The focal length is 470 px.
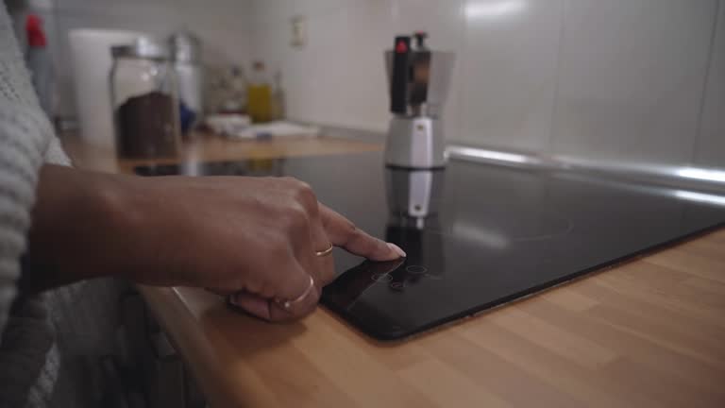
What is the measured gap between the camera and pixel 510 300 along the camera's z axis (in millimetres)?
346

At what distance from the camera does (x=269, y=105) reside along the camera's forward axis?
1767 mm

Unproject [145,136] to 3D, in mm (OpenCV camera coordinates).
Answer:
(-482, -150, 1050)

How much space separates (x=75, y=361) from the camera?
508 millimetres

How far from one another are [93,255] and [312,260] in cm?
15

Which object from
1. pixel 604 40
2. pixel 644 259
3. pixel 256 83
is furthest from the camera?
pixel 256 83

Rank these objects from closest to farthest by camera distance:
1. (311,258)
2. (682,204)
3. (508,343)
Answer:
1. (508,343)
2. (311,258)
3. (682,204)

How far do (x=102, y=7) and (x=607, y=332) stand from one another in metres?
1.86

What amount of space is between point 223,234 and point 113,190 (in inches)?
2.6

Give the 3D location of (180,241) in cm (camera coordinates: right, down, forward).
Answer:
(-11, 2, 27)

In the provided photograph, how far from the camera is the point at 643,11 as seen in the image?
2.37 ft

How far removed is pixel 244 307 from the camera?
32 cm

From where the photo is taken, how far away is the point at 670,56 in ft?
2.29

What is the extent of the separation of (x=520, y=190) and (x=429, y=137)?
201mm

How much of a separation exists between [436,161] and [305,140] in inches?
24.4

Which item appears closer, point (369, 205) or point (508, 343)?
point (508, 343)

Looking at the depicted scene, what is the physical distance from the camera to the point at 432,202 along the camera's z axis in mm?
665

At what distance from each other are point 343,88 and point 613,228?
3.34ft

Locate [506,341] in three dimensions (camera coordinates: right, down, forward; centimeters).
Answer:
(9, 8, 29)

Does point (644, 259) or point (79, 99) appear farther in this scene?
point (79, 99)

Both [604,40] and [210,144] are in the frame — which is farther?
[210,144]

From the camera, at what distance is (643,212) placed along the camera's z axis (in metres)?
0.60

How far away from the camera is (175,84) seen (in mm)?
1171
